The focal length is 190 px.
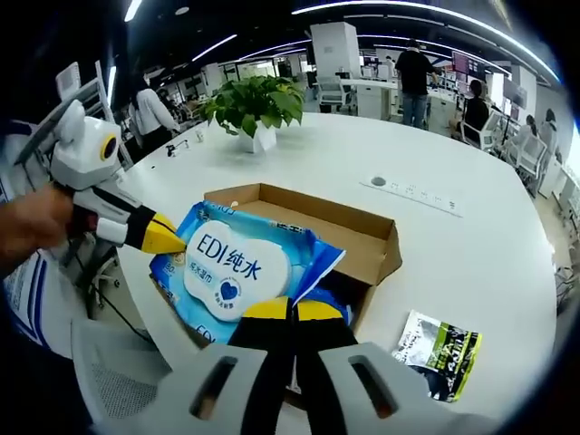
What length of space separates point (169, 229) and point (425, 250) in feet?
1.324

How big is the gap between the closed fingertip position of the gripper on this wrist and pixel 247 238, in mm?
66

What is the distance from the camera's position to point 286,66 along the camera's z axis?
476.7 centimetres

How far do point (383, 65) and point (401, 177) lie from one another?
5.368 m

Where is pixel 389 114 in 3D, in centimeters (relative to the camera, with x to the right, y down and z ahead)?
(171.7, -173.9, 268.2)

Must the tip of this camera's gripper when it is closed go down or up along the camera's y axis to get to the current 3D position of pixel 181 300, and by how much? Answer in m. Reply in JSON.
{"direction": "down", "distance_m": 0.023}

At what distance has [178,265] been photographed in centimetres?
16.0

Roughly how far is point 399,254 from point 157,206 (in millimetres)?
716

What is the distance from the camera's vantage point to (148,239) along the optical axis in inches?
5.55

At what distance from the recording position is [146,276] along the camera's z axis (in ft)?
1.126

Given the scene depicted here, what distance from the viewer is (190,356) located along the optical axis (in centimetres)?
21.4

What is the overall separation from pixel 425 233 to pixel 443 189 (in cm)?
19.5

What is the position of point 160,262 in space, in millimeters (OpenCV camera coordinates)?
(-138, 51, 165)

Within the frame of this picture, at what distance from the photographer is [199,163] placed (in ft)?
2.456

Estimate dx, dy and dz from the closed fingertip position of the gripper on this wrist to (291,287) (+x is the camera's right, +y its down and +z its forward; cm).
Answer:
(-1.1, -0.5, -0.4)

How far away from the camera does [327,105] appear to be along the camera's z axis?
10.124 ft

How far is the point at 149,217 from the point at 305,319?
178 millimetres

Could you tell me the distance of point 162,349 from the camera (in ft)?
0.714

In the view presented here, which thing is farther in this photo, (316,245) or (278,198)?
(278,198)

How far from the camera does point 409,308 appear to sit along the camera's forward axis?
0.741ft

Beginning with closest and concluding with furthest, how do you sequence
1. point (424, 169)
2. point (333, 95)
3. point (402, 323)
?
point (402, 323), point (424, 169), point (333, 95)

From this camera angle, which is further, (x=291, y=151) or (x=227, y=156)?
(x=227, y=156)

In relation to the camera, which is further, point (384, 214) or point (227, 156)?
point (227, 156)

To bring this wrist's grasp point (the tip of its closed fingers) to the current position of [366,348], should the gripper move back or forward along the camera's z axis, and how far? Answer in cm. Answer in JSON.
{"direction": "back", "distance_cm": 7.3}

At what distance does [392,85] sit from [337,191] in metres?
3.191

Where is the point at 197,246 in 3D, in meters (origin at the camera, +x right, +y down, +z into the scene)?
(-0.088, 0.031, 0.163)

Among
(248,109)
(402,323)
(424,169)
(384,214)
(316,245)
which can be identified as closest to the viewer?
(316,245)
